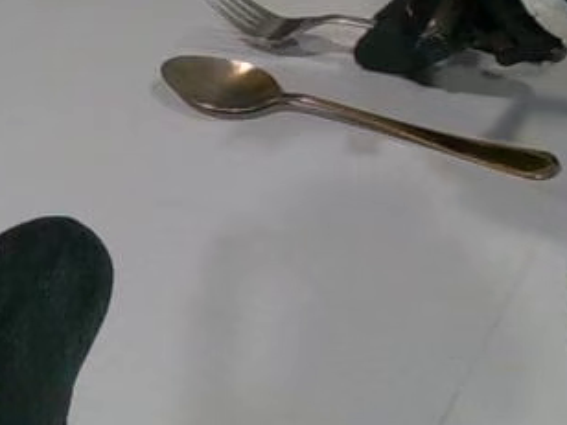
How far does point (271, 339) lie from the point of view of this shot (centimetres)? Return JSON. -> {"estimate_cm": 24.9}
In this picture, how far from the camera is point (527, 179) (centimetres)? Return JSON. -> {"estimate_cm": 29.5}
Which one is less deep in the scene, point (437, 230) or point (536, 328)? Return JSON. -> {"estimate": "point (536, 328)"}
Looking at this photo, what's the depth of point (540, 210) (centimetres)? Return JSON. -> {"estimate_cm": 28.2}
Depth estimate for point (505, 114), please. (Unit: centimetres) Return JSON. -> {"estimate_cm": 32.6}
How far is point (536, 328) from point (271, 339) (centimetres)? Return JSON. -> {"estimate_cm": 8.5}
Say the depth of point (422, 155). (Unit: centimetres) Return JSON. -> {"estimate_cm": 31.2}
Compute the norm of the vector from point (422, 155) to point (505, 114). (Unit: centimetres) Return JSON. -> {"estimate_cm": 4.5}
